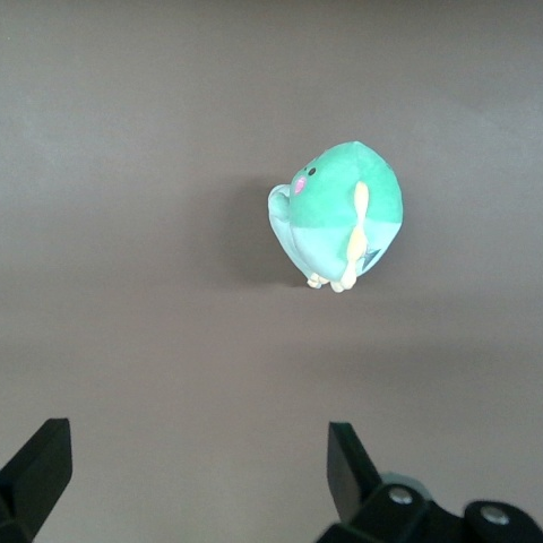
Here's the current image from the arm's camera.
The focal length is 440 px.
Compared with the jaws, the plush at [336, 220] is off to the right.
The fingertips would draw level with the plush at [336, 220] after a forward move of 22cm.
